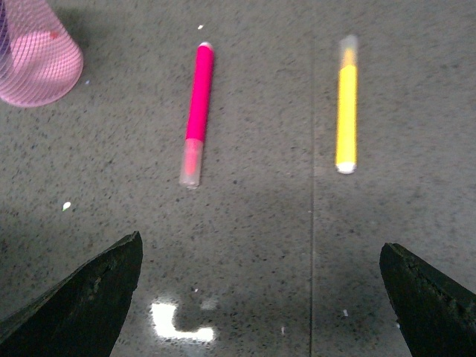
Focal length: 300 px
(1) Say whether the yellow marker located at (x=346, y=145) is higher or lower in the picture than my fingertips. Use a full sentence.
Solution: The yellow marker located at (x=346, y=145) is higher in the picture.
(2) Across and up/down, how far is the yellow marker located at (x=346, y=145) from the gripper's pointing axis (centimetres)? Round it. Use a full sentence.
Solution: To center the yellow marker located at (x=346, y=145) on the tool axis, the gripper moves 8 centimetres right and 2 centimetres down.
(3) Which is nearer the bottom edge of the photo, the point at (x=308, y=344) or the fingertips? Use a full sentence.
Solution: The point at (x=308, y=344) is nearer the bottom of the photo than the fingertips.
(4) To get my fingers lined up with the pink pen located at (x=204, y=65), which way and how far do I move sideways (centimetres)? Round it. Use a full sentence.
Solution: The left/right gap between the gripper fingers and the pink pen measures 4 centimetres left.
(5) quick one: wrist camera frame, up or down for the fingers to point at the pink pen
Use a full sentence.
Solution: To line up on the pink pen, the camera view shows the gripper should go up.
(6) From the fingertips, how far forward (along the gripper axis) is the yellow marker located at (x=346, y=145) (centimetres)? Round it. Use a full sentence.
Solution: The forward distance from the fingertips along the gripper's axis to the yellow marker located at (x=346, y=145) is 14 centimetres.
